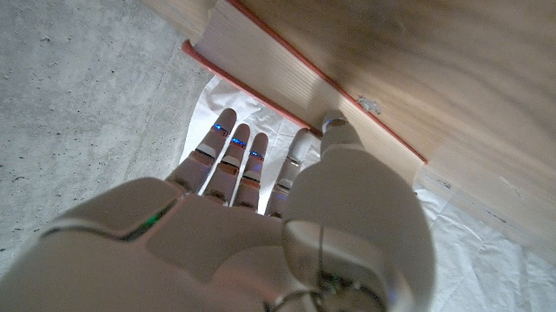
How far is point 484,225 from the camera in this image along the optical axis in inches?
19.69

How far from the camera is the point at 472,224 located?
50.8cm

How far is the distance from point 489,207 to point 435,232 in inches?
14.26

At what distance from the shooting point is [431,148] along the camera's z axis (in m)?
0.152

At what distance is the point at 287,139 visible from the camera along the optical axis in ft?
2.156

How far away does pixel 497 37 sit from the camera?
4.3 cm

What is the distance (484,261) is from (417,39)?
2.386 ft

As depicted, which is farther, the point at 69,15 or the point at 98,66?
the point at 98,66

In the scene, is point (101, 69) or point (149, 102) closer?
point (101, 69)

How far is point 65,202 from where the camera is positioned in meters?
0.504

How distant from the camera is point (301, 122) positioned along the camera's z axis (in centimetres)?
14.0

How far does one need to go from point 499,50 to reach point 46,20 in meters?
0.545

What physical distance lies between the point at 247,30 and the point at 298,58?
0.116 ft

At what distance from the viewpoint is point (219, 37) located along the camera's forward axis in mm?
109

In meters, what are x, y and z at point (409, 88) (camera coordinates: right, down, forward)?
(0.060, -0.029, 0.085)

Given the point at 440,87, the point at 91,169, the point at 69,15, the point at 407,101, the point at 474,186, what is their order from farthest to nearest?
the point at 91,169
the point at 69,15
the point at 474,186
the point at 407,101
the point at 440,87

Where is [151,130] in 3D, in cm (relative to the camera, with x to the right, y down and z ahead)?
(-39.1, -8.9, 61.4)

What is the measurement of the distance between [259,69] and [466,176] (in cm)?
19.1

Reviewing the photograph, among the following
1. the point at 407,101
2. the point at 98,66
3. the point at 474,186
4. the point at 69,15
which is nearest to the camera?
the point at 407,101

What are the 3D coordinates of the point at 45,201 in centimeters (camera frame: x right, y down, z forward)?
(-55.0, 9.1, 46.3)

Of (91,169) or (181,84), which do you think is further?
(181,84)

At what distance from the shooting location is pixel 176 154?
2.549 feet

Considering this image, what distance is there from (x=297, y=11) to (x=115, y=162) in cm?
68.2
